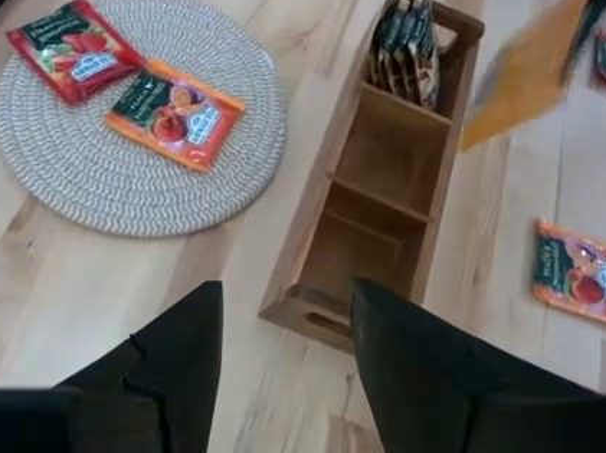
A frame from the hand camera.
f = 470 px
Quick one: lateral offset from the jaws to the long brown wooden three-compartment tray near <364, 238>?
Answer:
68 mm to the right
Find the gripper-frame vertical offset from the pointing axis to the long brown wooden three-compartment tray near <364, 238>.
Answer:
62 mm down
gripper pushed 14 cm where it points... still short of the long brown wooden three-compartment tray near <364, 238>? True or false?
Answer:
true
